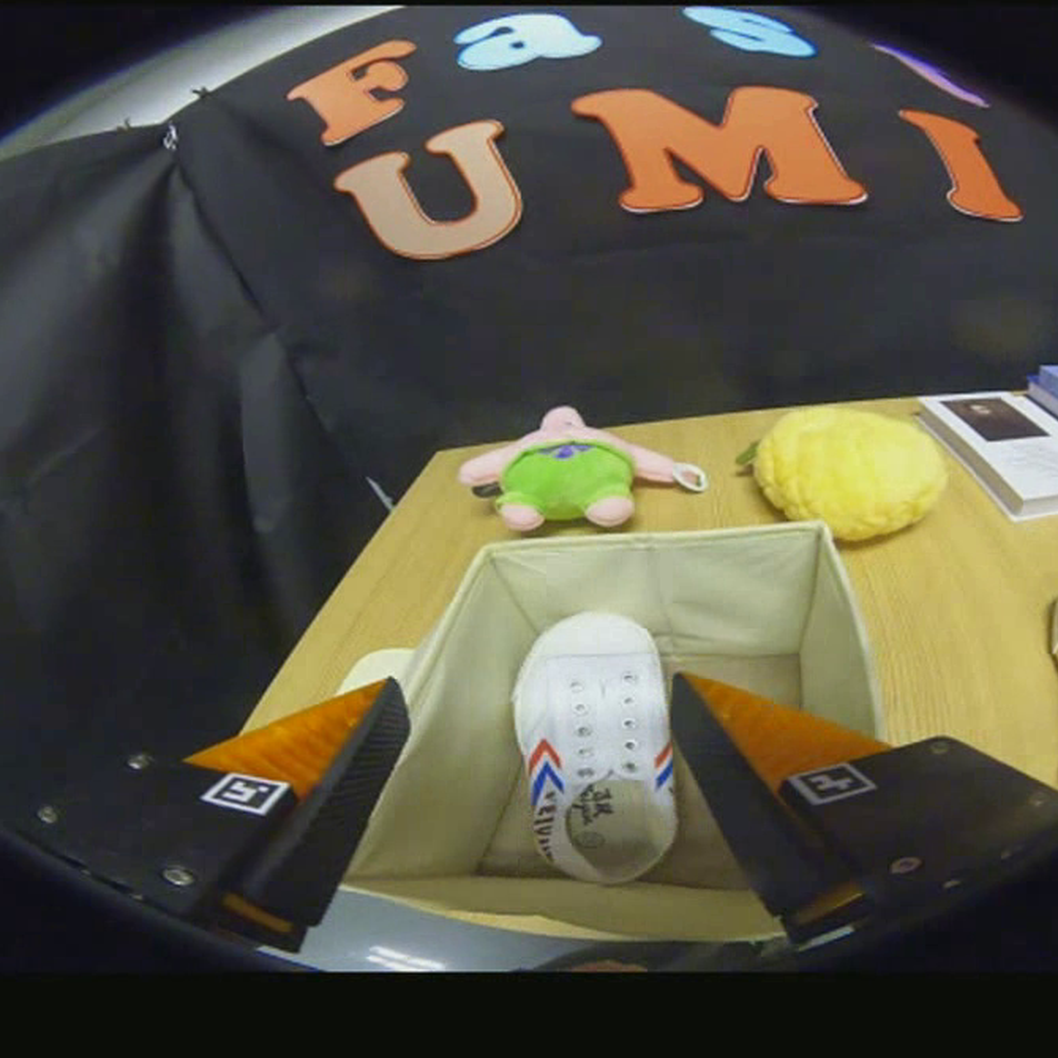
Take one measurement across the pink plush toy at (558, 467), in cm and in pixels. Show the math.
True span ≈ 22.9 cm
Endpoints: (459, 473), (674, 461)
Span in pixels = √((674 − 459)² + (473 − 461)²) = 215 px
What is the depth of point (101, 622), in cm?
50.3
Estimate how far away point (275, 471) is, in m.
0.800
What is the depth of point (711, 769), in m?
0.113
